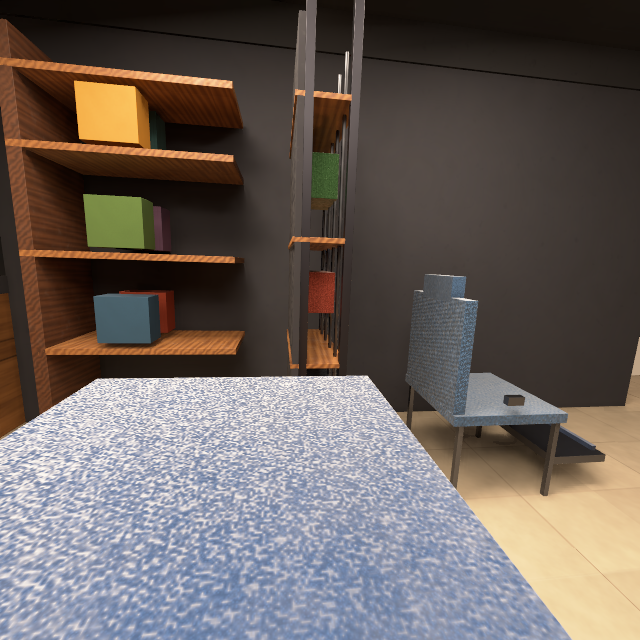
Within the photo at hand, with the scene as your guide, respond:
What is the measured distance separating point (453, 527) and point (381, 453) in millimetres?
105

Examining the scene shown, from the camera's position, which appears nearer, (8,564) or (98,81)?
(8,564)

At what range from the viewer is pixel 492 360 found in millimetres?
3013

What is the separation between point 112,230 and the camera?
1.91 metres

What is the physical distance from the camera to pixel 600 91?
269.0 centimetres

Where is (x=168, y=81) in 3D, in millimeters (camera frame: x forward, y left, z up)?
(1802, 859, 1352)

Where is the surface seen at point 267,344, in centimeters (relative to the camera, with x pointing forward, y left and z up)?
(271.8, 44.9, -20.9)

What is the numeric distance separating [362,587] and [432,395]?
195.5 cm

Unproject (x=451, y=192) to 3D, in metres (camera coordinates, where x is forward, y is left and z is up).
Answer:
(2.684, -1.110, 1.076)

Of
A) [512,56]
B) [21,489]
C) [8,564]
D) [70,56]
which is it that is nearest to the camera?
[8,564]

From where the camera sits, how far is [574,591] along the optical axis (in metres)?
1.36

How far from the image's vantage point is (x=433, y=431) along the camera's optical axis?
2.65 m

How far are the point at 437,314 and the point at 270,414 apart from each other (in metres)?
1.73

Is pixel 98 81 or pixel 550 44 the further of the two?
pixel 550 44

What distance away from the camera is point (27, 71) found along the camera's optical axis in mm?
1744

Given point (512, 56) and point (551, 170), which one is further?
point (551, 170)

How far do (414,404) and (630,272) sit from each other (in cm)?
241.7

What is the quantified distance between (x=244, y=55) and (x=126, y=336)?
216.8cm

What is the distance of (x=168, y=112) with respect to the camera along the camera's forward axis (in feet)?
7.14

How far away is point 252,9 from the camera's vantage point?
88.96 inches

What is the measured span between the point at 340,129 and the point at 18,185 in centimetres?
183.5

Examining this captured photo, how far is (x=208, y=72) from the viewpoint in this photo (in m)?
2.31

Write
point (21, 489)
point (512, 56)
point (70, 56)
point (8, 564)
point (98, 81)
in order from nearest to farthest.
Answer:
point (8, 564) → point (21, 489) → point (98, 81) → point (70, 56) → point (512, 56)
